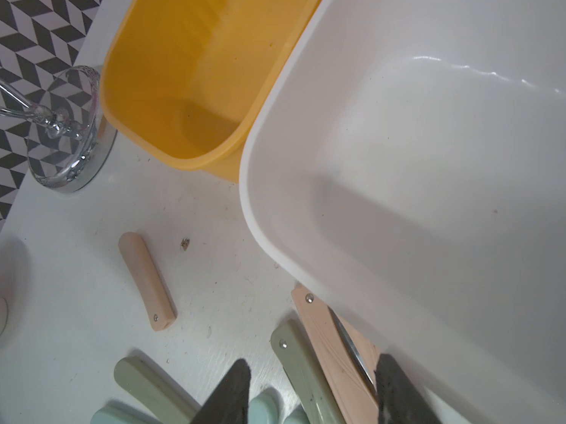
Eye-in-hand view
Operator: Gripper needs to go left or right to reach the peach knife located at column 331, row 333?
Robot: right
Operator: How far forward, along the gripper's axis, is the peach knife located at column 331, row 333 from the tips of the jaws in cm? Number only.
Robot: 5.4
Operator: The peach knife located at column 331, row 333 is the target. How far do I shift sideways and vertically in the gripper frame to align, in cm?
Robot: right: 2.3 / down: 4.2
